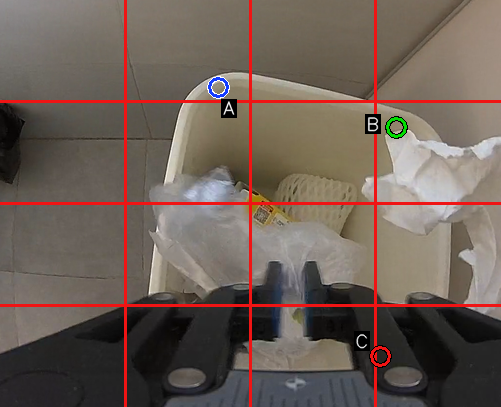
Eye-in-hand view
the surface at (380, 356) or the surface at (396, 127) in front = surface at (380, 356)
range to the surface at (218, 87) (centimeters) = 23.6
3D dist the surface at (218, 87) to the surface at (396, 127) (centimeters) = 13.9
